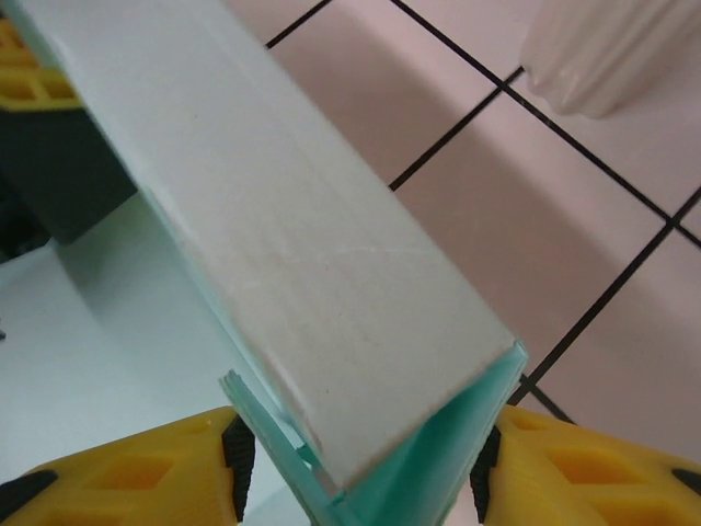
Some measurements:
Exercise: find the lateral displacement from the fingertips to the paper box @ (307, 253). (Unit: centimeters) Number only. Positive means right. -1.0
vertical gripper-frame offset to the paper box? (Unit: centimeters) Number only. Positive means down. -4.0
